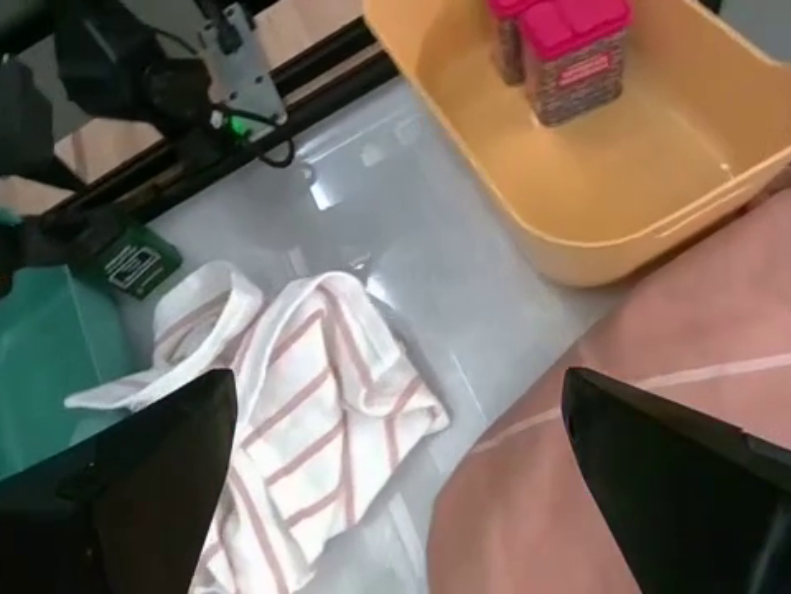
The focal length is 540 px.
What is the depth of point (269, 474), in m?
0.364
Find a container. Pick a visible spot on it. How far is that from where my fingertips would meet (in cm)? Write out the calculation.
Where the fingertips would meet: at (405, 389), depth ≈ 10.9 cm
Container: at (572, 30), depth ≈ 35.4 cm
Ahead = object depth - fingertip depth = 35.4 - 10.9 = 24.5 cm
Right of the fingertips ≈ 13.6 cm
Down from the fingertips ≈ -19.7 cm
Total distance = sqrt(ahead^2 + right^2 + down^2) = sqrt(24.5^2 + 13.6^2 + (-19.7)^2) = 34.3 cm
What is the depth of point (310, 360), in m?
0.348
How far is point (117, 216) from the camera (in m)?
0.463
